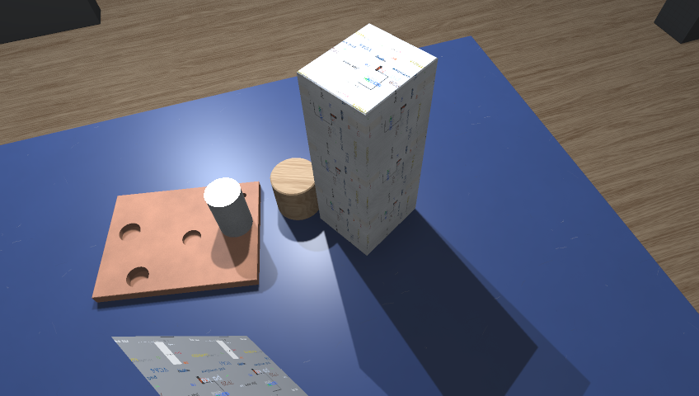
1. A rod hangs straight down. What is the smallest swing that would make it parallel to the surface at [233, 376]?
24°
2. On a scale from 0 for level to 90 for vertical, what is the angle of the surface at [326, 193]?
90°
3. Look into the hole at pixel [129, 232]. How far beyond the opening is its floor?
0.007m
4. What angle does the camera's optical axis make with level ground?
54°
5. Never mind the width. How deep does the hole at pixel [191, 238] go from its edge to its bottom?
0.005m
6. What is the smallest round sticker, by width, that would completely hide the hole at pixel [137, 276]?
0.022m
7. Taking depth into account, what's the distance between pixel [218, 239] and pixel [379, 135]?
0.222m
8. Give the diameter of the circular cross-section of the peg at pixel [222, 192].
0.035m
